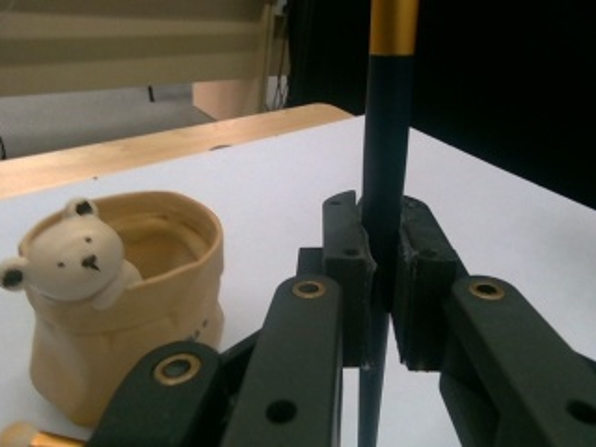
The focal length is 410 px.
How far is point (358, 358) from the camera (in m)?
0.08
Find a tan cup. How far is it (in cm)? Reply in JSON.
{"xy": [92, 343], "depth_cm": 15.0}
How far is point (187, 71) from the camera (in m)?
1.61
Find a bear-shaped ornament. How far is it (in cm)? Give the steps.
Pixel: (75, 269)
Edge pixels: (38, 234), (104, 308)
Span in the image = √((104 - 38)² + (308 - 234)²) = 99 px
Real span ≈ 3.2 cm
Distance from the camera = focal length · real span / span in the image = 410 · 3.2 / 99 = 13.3 cm
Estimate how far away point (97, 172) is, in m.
0.38
